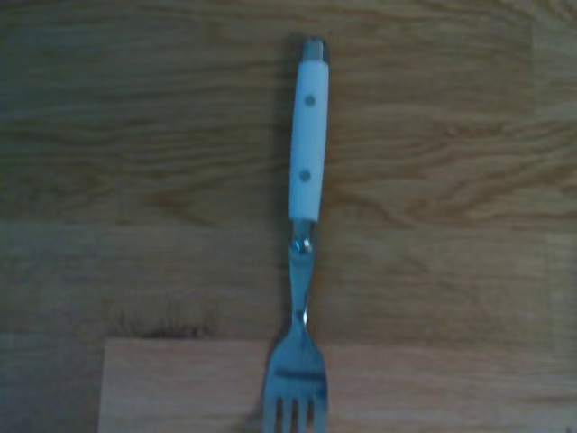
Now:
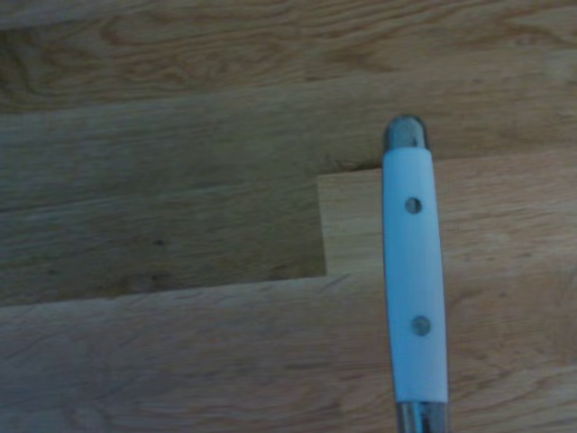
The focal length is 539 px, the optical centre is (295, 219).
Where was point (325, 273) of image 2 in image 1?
out of view
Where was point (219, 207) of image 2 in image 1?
out of view
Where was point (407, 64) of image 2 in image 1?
[223, 221]
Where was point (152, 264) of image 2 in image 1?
out of view
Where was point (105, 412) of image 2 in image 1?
out of view
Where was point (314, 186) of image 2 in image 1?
[98, 346]
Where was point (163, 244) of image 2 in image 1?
out of view
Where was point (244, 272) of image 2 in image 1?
out of view
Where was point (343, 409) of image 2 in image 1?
out of view
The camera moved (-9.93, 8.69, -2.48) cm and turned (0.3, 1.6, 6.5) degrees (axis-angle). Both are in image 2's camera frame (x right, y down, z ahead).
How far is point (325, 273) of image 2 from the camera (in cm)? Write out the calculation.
Same point in image 1: out of view, so can't triangulate
Depth: about 26.4 cm
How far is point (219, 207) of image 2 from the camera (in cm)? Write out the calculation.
Same point in image 1: out of view, so can't triangulate
Depth: about 27.3 cm
